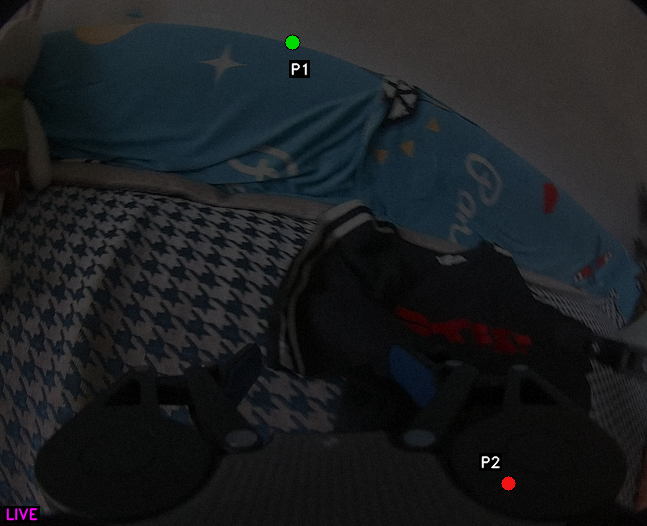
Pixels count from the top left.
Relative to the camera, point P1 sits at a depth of 31.0 cm.
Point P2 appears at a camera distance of 4.0 cm.
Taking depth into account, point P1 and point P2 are 45.4 cm apart.
